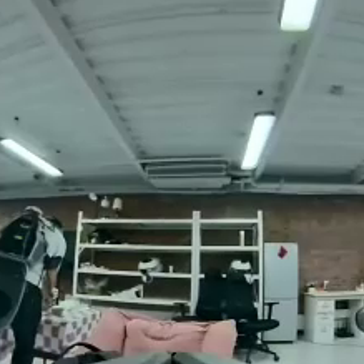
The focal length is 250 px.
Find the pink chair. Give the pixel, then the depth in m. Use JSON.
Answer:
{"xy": [165, 338], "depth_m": 0.908}

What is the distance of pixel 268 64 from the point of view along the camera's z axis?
226.7cm

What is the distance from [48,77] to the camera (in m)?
2.366

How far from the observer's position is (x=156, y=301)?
3.455m

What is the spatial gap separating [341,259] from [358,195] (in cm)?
136.4

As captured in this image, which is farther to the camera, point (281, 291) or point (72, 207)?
point (72, 207)

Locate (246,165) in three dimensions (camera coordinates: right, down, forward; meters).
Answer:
(0.894, -0.242, 3.486)

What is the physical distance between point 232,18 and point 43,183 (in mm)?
4642

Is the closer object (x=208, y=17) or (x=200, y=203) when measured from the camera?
(x=208, y=17)

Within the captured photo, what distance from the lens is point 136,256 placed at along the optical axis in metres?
4.214

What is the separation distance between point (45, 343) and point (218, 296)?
230.3 cm

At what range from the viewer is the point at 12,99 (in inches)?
102.29

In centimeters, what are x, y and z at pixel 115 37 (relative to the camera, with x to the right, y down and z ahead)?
(-53.9, -123.5, 201.0)

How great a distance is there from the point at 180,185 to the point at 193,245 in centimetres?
122.0

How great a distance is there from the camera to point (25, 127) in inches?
125.27

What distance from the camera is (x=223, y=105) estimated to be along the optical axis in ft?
9.556

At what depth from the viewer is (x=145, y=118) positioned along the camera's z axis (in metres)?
3.201

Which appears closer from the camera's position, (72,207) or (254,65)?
(254,65)
